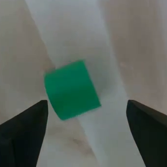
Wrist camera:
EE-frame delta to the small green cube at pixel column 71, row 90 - 1.2 cm to the left, then 1.5 cm up, then 0.7 cm back
